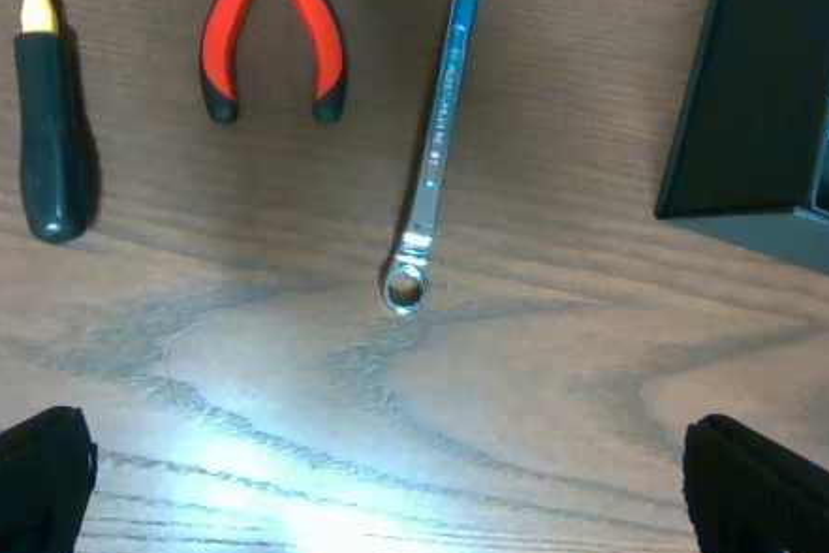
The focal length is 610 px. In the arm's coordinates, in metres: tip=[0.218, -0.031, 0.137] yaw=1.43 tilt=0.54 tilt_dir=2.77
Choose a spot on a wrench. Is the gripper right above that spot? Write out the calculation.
Wrench: at (406, 273)
Where the gripper would land: (337, 339)
Gap right in the picture: about 0.027 m
Gap up in the picture: about 0.026 m
Picture right, in the arm's axes = (cos(yaw), sin(yaw)) = (cos(1.43), sin(1.43)) = (0.140, 0.990)
Picture up, in the arm's axes = (-sin(yaw), cos(yaw)) = (-0.990, 0.140)
Move = gap right * picture right + gap up * picture up = 0.027 * (0.140, 0.990) + 0.026 * (-0.990, 0.140) = (-0.022, 0.030) m
Target = tip + move = (0.218, -0.031) + (-0.022, 0.030) = (0.196, -0.001) m
Distance to move = sqrt((-0.022)^2 + 0.030^2) = 0.037 m
Lined up (within 0.02 m)? 0.037 >= 0.02, so no
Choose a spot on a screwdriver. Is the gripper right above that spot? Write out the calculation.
Screwdriver: at (55, 179)
Where the gripper would land: (337, 339)
Gap right in the picture: about -0.101 m
Gap up in the picture: about 0.057 m
Picture right, in the arm's axes = (cos(yaw), sin(yaw)) = (cos(1.43), sin(1.43)) = (0.140, 0.990)
Picture up, in the arm's axes = (-sin(yaw), cos(yaw)) = (-0.990, 0.140)
Move = gap right * picture right + gap up * picture up = -0.101 * (0.140, 0.990) + 0.057 * (-0.990, 0.140) = (-0.071, -0.092) m
Target = tip + move = (0.218, -0.031) + (-0.071, -0.092) = (0.147, -0.123) m
Distance to move = sqrt((-0.071)^2 + (-0.092)^2) = 0.116 m
Lined up (within 0.02 m)? 0.116 >= 0.02, so no
